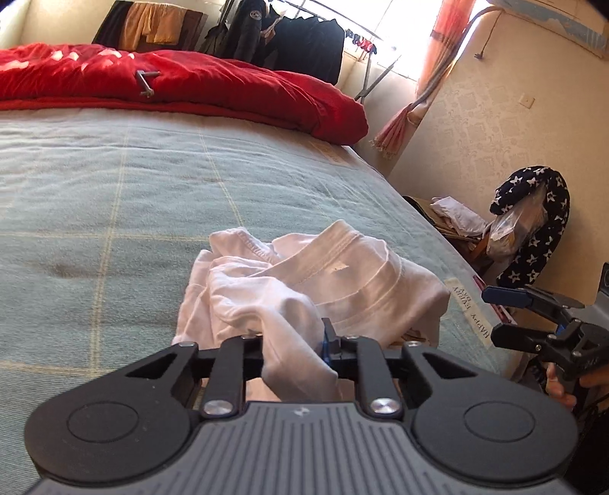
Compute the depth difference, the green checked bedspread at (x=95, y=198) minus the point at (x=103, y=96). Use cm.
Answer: -22.2
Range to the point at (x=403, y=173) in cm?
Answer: 192.5
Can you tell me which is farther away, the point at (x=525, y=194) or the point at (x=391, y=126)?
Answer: point at (x=391, y=126)
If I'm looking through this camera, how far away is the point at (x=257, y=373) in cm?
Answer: 9.4
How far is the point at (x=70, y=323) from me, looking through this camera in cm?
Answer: 16.6
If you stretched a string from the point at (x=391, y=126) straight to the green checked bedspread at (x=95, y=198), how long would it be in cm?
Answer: 216.7
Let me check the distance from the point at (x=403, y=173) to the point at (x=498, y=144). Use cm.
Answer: 76.2
